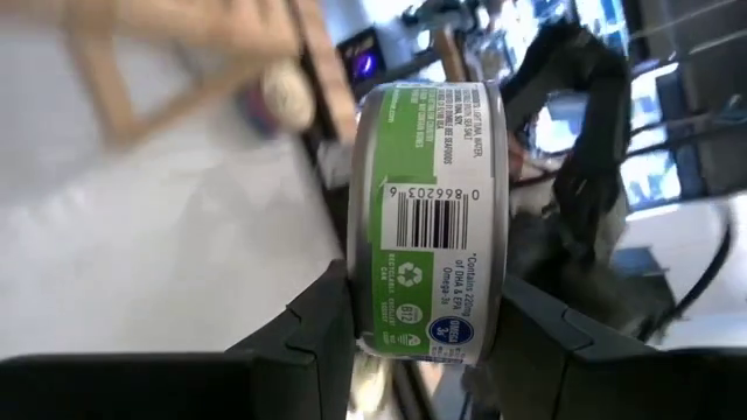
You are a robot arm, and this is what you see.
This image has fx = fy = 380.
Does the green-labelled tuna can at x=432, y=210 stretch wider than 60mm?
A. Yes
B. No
B. No
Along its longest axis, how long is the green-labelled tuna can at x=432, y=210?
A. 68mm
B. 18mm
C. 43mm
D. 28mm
A. 68mm
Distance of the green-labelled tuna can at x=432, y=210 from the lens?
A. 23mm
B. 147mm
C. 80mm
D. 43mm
C. 80mm
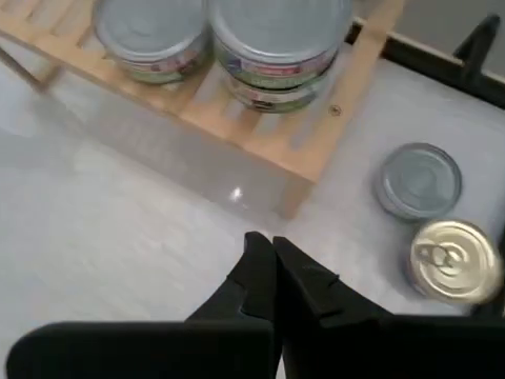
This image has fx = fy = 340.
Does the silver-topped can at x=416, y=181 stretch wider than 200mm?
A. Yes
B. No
B. No
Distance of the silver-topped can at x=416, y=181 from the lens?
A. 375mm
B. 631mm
A. 375mm
